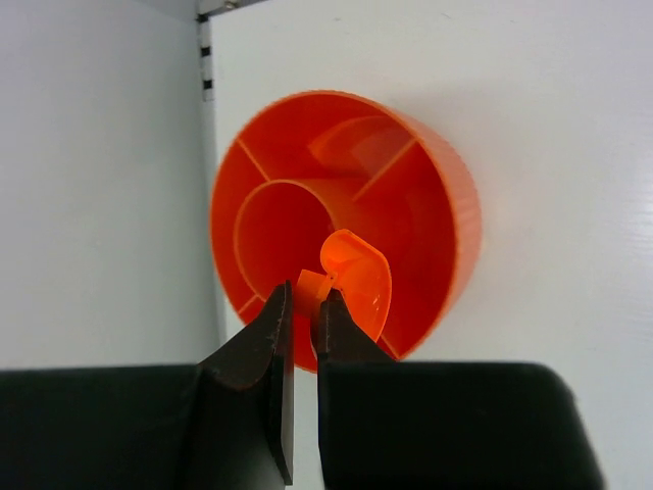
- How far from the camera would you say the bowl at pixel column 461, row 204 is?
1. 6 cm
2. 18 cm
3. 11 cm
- 2
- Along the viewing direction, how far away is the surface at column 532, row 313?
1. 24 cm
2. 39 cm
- 1
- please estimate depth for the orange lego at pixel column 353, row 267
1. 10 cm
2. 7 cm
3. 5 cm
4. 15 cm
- 4
